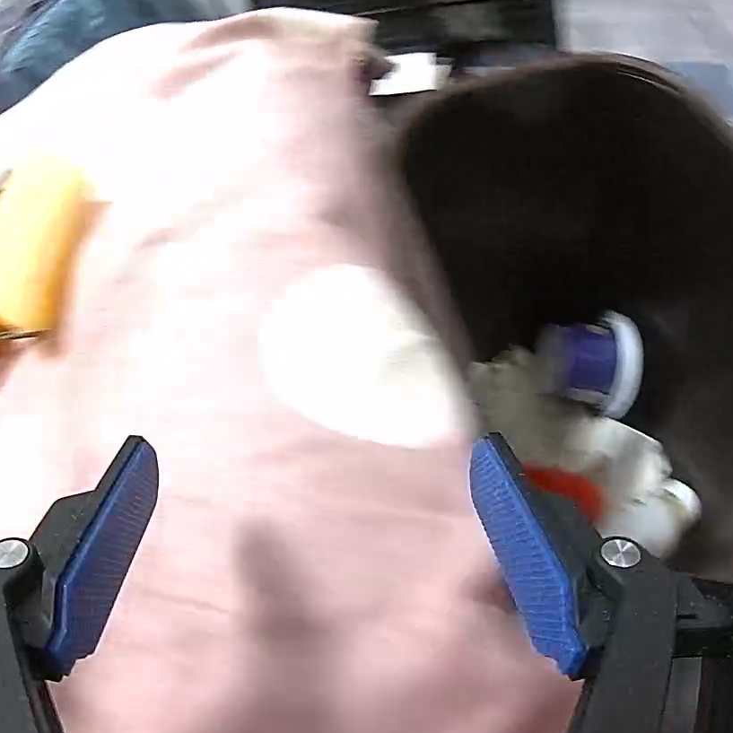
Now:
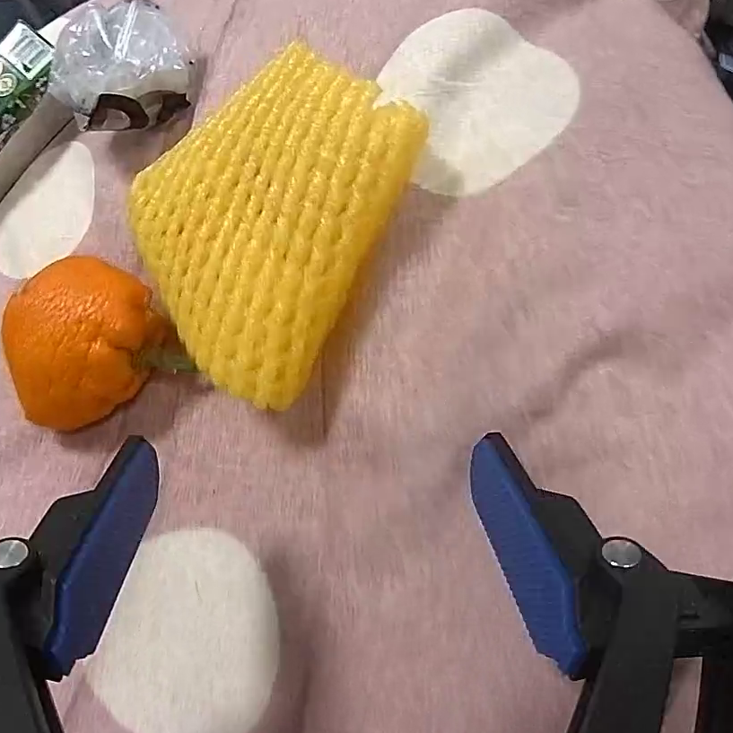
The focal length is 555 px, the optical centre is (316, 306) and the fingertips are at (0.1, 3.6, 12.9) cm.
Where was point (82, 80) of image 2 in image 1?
out of view
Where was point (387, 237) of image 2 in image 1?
[77, 229]
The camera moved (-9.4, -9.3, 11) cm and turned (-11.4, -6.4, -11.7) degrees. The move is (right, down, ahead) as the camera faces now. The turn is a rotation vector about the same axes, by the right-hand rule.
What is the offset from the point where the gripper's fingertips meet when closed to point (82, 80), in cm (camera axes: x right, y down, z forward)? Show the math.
In image 1: out of view, so can't triangulate
Depth ≈ 18.7 cm
Right of the camera ≈ -9.0 cm
Down from the camera ≈ -8.7 cm
From the fingertips = (right, down, depth) − fingertips = (-9.0, -8.7, 18.7) − (0.1, 3.6, 12.9) = (-9.1, -12.3, 5.8) cm
Would closing now pinch that exact spot? no
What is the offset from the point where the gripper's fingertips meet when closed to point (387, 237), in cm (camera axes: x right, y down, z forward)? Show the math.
In image 1: (77, 229)
Lens distortion: too large to triangulate
Depth ≈ 15.1 cm
Right of the camera = (x − centre x) × depth / focal length = (387 − 316) × 15.1 / 555 = 1.9 cm
Down from the camera = (y − centre y) × depth / focal length = (237 − 306) × 15.1 / 555 = -1.9 cm
From the fingertips = (right, down, depth) − fingertips = (1.9, -1.9, 15.1) − (0.1, 3.6, 12.9) = (1.8, -5.5, 2.2) cm
Would closing now pinch that exact spot? no
